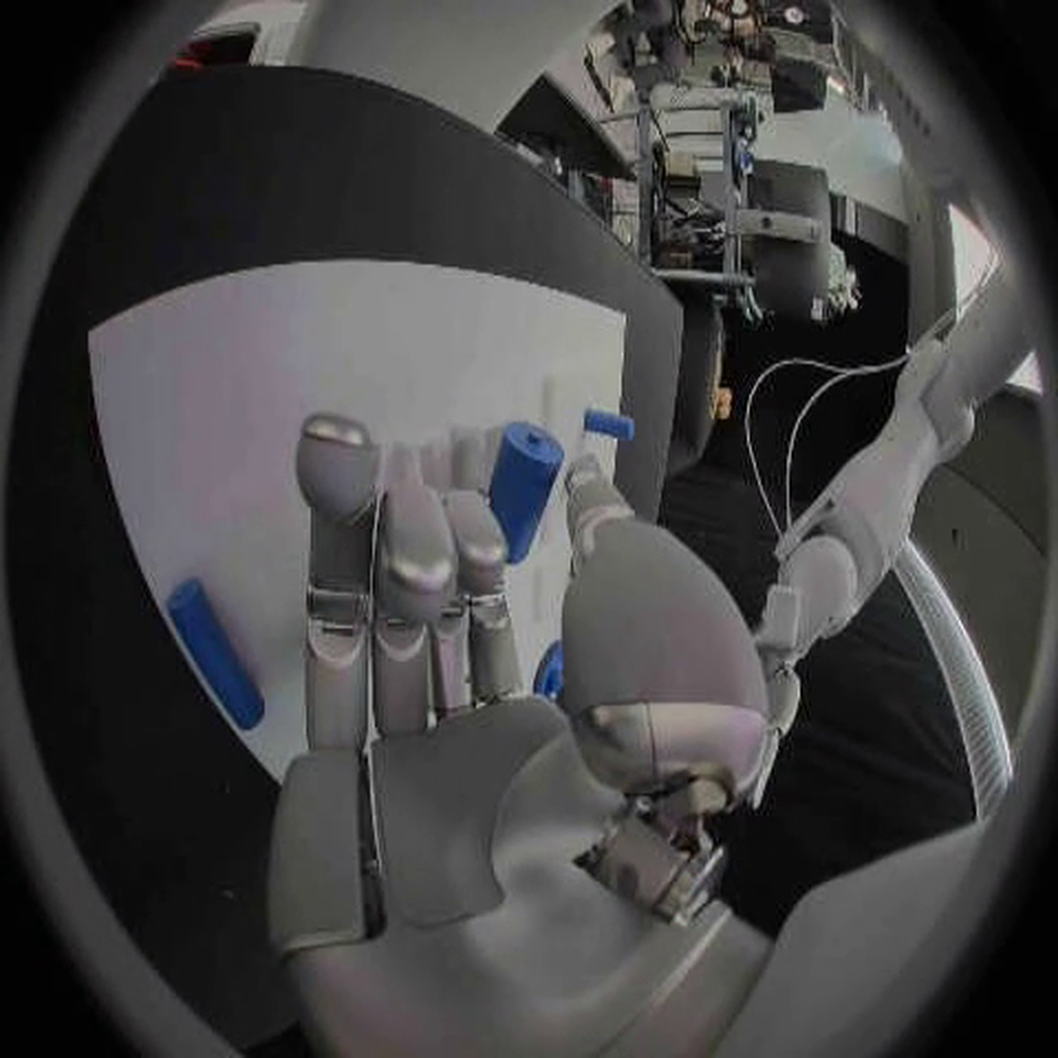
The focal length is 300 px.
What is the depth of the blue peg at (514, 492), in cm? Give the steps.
Actual size ≈ 3.2 cm
Endpoints: (491, 486), (548, 501)
Apparent size = √((548 − 491)² + (501 − 486)²) = 59 px
Depth = focal length × actual size / apparent size = 300 × 3.2 / 59 = 16.3 cm
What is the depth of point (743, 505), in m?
2.201
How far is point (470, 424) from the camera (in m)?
0.158
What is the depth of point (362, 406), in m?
0.109
